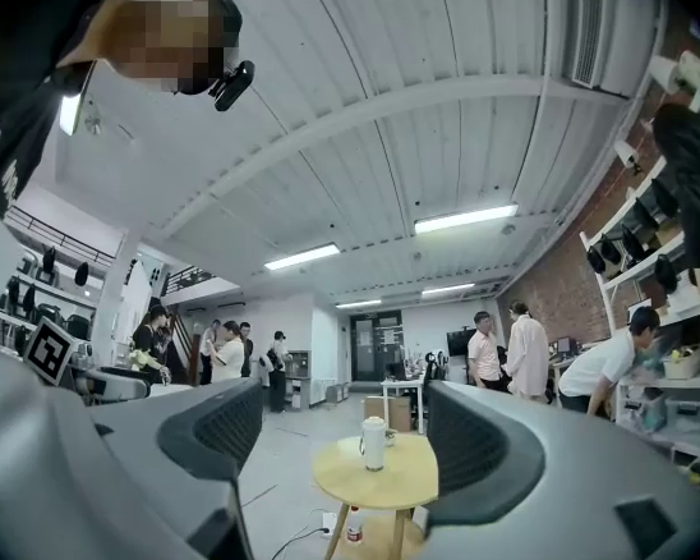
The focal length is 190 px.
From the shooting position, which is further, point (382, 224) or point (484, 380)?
point (382, 224)

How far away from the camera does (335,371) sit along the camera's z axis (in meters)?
5.24

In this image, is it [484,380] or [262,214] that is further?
[262,214]

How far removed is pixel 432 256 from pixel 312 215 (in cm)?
249.5

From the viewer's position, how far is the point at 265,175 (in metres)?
1.88

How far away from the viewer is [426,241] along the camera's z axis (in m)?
3.07

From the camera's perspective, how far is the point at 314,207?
242.3cm

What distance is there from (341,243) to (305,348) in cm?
274.6

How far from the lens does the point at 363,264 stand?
393.6cm

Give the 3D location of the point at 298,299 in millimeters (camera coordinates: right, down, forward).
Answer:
(-1378, 526, 4997)

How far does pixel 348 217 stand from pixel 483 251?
289.4cm

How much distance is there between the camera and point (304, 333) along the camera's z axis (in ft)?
15.12

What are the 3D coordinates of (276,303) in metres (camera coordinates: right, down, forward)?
(-2.065, 0.661, 5.170)

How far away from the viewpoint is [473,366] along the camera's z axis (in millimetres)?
2020

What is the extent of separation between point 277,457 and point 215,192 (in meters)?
3.15

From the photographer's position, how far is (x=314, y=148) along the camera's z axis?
1654 millimetres

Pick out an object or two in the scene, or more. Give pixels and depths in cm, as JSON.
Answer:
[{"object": "bottle", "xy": [373, 444], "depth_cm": 58.3}]

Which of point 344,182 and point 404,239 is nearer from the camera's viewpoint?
point 344,182
